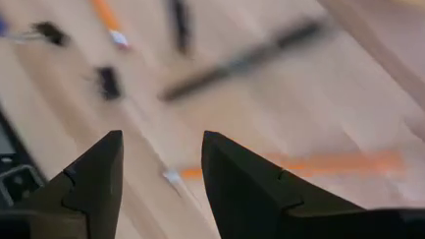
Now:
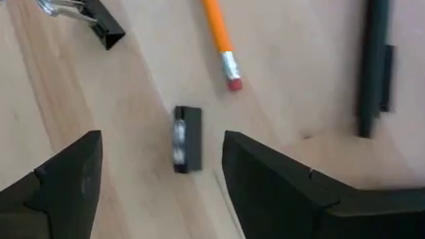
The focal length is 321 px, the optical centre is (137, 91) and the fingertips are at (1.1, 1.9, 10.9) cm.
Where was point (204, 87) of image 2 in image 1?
[111, 53]
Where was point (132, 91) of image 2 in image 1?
[79, 69]
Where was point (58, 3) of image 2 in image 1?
[31, 33]
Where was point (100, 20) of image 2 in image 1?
[54, 35]
